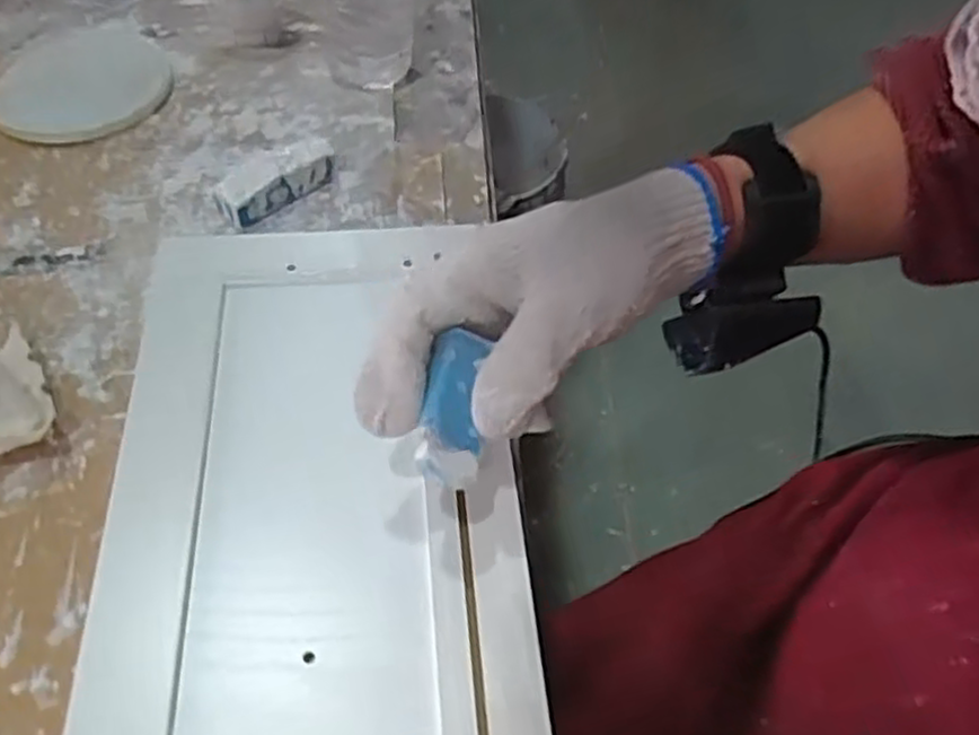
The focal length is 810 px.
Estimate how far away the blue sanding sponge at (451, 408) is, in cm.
31.0
